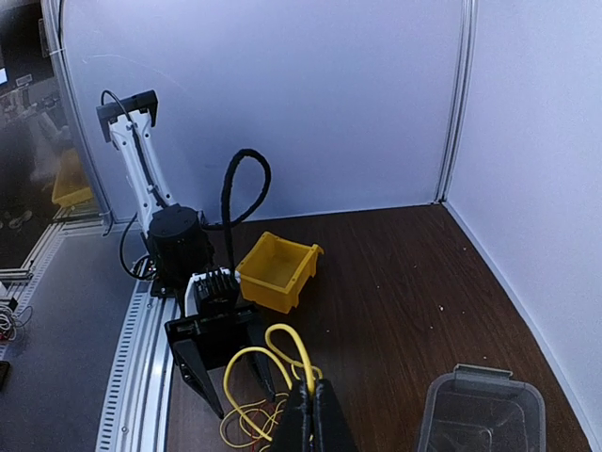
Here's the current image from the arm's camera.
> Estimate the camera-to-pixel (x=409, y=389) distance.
The camera is 46.3 centimeters from pixel (x=409, y=389).
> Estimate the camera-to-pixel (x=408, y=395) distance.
The camera is 45.6 centimeters from pixel (x=408, y=395).
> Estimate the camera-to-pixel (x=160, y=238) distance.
The camera is 30.8 centimeters from pixel (x=160, y=238).
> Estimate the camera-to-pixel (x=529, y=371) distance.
The camera is 45.3 centimeters from pixel (x=529, y=371).
